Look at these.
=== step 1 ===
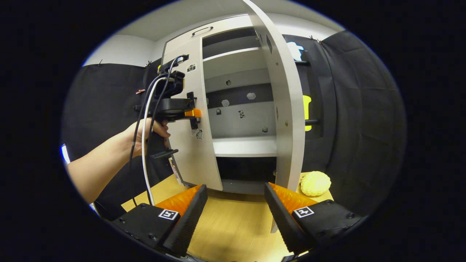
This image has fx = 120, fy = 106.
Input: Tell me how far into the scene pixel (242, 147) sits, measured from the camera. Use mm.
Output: 481
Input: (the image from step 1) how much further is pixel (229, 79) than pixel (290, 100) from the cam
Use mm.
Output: 485
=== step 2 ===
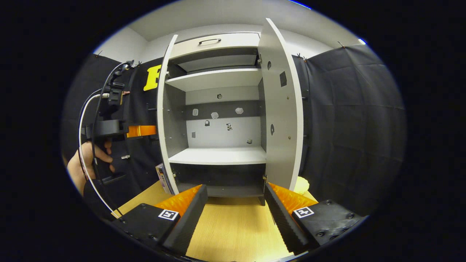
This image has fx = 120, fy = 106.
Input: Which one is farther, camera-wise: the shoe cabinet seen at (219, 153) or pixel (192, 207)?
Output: shoe cabinet seen at (219, 153)
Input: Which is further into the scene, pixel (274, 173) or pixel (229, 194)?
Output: pixel (229, 194)
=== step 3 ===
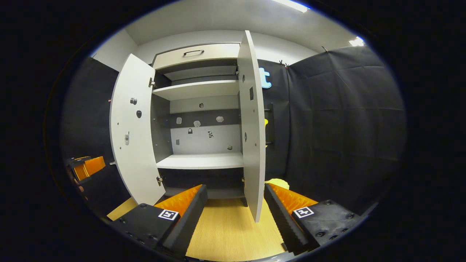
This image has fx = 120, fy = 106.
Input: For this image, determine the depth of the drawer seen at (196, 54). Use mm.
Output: 472
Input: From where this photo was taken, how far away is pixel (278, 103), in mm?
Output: 1016
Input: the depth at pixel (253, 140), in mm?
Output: 328
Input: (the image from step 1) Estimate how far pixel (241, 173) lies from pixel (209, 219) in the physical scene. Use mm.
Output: 330
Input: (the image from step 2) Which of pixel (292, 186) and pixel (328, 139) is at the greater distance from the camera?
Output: pixel (328, 139)
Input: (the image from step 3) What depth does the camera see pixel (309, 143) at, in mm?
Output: 869
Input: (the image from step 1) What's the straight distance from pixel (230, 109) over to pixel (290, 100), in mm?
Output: 549
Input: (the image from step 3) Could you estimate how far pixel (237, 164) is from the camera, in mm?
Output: 527
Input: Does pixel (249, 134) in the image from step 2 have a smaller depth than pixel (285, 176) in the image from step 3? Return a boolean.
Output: true
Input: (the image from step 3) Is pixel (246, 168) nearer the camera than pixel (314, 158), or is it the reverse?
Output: pixel (246, 168)
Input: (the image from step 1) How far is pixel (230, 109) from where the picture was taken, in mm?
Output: 642
